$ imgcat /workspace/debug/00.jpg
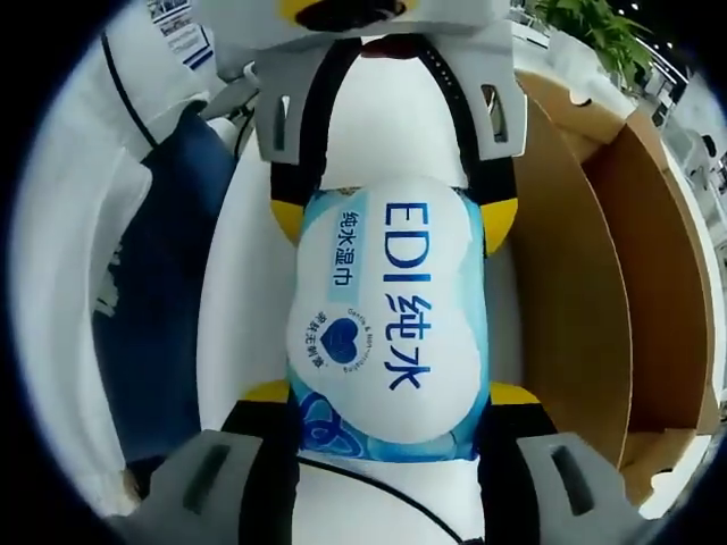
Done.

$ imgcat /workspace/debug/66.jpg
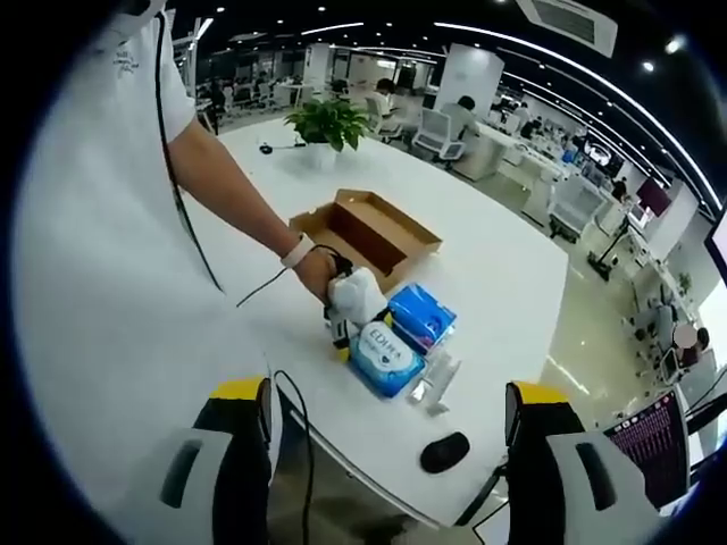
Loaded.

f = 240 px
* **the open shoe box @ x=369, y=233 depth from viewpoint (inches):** 24.3
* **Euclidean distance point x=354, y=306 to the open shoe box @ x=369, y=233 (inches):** 12.4
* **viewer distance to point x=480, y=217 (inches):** 36.7
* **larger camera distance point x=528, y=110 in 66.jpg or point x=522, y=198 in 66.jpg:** point x=528, y=110 in 66.jpg
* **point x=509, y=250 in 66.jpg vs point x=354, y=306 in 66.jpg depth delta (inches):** 18.4
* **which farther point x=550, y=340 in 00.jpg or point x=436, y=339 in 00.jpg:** point x=550, y=340 in 00.jpg
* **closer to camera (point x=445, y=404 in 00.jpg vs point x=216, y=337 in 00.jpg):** point x=445, y=404 in 00.jpg
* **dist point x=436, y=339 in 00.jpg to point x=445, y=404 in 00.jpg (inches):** 1.0
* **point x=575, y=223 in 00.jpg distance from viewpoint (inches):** 3.2
